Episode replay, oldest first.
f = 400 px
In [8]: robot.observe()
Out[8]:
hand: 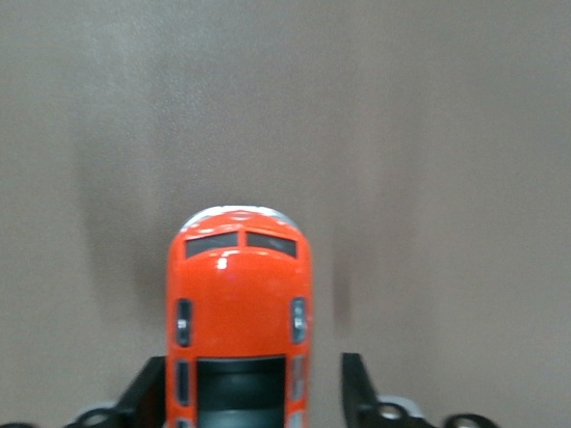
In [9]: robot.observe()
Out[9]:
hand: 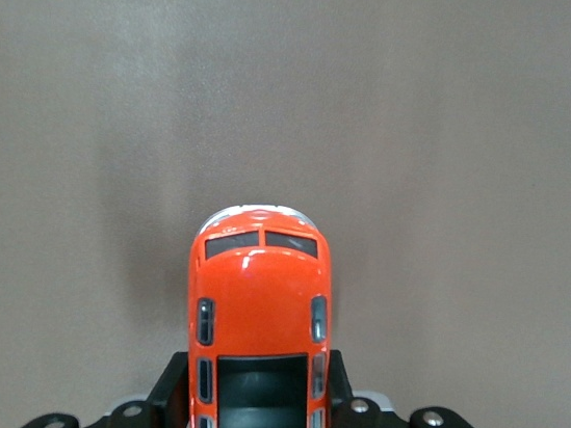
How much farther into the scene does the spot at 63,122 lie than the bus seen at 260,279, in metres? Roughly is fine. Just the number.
0.04
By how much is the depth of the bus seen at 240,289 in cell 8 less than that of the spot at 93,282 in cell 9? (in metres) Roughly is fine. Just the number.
0.04
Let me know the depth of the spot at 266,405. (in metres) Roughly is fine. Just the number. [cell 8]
0.12
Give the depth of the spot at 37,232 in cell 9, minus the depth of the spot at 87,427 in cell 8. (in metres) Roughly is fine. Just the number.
0.05
